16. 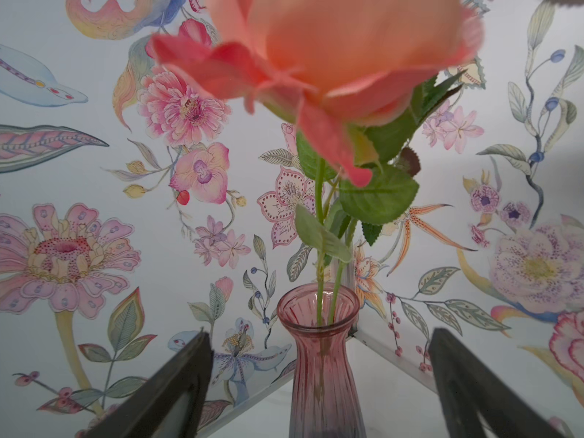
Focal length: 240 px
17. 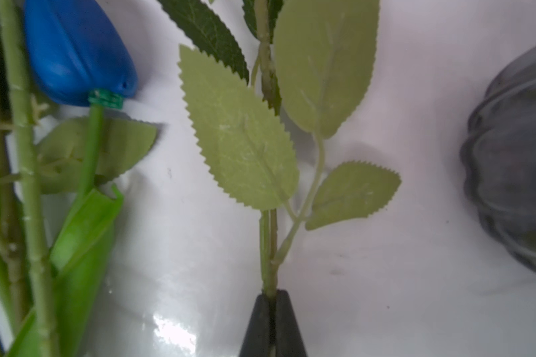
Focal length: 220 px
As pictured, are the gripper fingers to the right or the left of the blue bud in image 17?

Right

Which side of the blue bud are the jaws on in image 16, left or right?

Left

